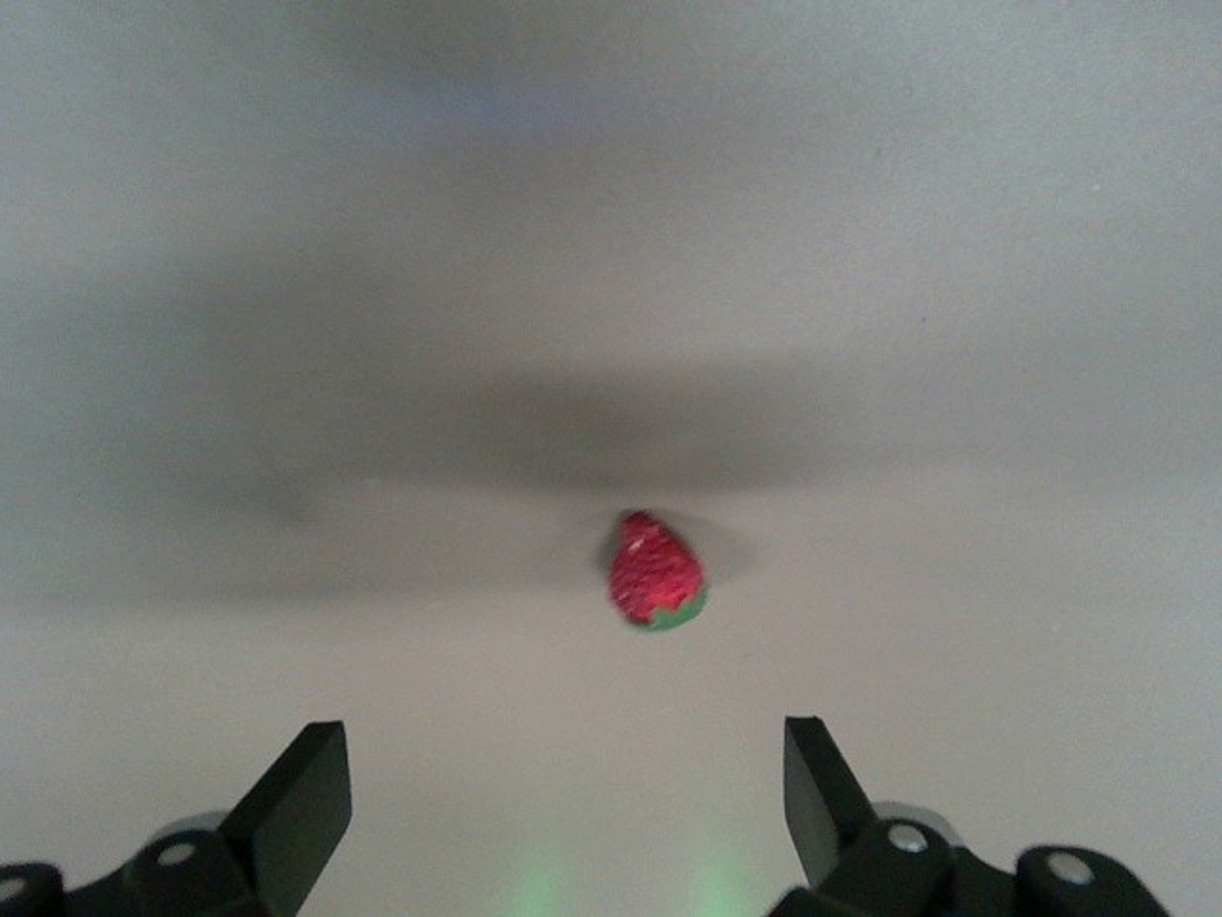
Prompt: How much jaw opening does the strawberry at <659, 591> require?
Response: 0.033 m

